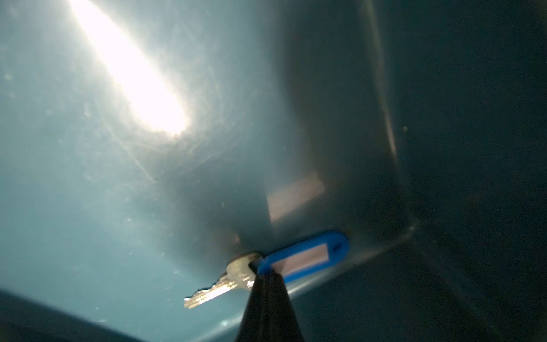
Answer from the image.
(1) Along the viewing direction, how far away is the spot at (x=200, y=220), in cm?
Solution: Roughly 8.2 cm from the viewpoint.
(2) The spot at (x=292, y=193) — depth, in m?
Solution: Roughly 0.082 m.
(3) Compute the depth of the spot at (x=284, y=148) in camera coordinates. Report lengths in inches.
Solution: The spot at (x=284, y=148) sits about 3.0 in away.
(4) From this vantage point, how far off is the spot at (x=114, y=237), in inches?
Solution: About 3.1 in.
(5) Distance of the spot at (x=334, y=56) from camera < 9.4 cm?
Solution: Yes.
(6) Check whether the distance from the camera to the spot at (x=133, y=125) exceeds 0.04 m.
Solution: Yes.
